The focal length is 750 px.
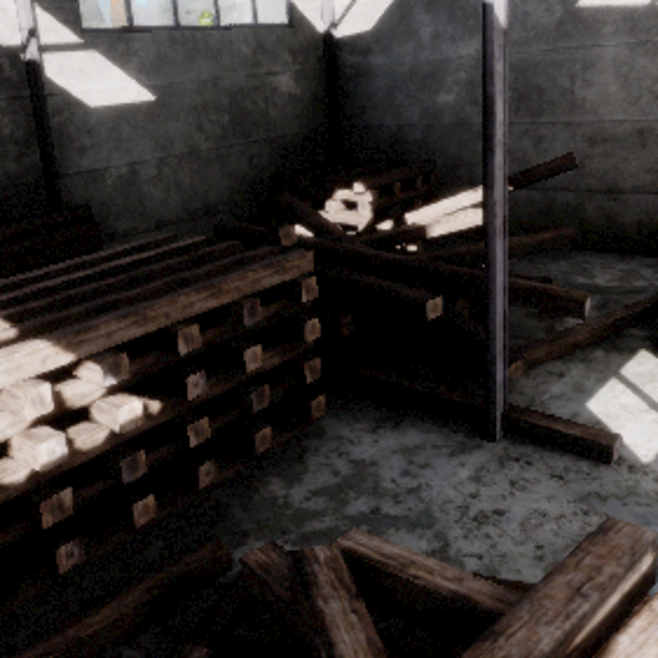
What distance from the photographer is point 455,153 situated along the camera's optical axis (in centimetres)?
1614

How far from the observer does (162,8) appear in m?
44.5

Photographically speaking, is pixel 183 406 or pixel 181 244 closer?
pixel 183 406

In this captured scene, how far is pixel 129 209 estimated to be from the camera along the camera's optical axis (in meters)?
13.5

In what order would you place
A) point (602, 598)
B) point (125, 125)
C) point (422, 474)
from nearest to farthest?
point (602, 598) < point (422, 474) < point (125, 125)

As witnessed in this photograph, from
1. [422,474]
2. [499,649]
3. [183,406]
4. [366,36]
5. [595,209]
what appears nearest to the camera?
[499,649]

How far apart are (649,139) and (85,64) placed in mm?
10066

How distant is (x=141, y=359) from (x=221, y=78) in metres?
9.80

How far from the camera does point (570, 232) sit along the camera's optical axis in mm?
10846

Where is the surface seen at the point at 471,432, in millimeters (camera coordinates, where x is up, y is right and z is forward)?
(-1071, 1494, 8336)

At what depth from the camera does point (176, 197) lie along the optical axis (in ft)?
47.1

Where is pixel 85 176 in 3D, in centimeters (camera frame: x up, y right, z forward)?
(270, -430, 1265)

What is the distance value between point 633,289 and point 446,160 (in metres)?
5.31

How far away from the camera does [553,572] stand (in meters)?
3.24

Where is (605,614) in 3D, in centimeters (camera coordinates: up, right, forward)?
(-111, 107, 315)

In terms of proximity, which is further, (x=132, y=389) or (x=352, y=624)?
(x=132, y=389)

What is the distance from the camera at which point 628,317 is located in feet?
35.8

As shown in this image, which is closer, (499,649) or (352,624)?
(499,649)

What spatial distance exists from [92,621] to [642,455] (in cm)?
536

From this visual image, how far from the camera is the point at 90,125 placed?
12.5 m

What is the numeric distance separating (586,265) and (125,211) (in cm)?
854

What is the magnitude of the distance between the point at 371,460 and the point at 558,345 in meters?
3.56

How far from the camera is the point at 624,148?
555 inches
